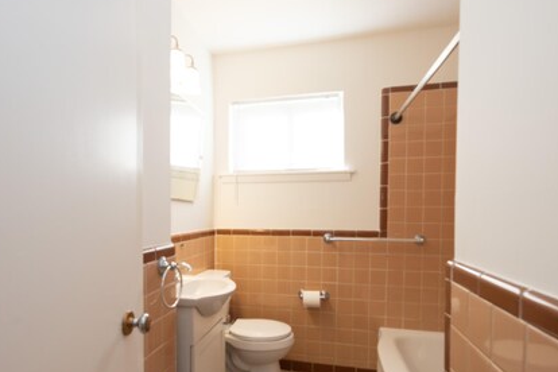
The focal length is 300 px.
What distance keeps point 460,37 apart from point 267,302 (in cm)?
190

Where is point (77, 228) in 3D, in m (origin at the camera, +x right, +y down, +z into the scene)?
(-0.44, 0.09, 0.59)

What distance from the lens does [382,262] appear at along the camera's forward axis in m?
2.14

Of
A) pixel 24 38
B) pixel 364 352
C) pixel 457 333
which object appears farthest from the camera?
pixel 364 352

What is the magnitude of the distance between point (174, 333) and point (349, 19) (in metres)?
2.13

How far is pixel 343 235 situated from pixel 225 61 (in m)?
1.60

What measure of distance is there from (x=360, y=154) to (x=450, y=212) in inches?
27.3

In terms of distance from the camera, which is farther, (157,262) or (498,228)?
(157,262)

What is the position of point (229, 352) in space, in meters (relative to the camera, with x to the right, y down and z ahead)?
(-0.33, 1.08, 1.77)

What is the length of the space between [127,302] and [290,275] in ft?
5.11

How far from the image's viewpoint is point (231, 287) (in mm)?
1476

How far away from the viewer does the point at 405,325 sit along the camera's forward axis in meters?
2.07

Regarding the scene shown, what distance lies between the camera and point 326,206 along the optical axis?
223 cm

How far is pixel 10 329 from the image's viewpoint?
1.39 feet

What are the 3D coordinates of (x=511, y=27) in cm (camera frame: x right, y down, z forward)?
(38, -26, 60)

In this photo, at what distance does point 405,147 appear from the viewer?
2203mm

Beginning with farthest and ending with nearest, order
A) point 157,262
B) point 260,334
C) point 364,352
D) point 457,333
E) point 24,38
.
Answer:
point 364,352
point 260,334
point 157,262
point 457,333
point 24,38

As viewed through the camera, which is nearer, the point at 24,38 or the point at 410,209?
the point at 24,38

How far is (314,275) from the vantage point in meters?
2.17

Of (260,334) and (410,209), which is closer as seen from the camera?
(260,334)

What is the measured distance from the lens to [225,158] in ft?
7.68

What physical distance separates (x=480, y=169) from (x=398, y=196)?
157 centimetres

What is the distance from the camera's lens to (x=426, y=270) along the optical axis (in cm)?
210
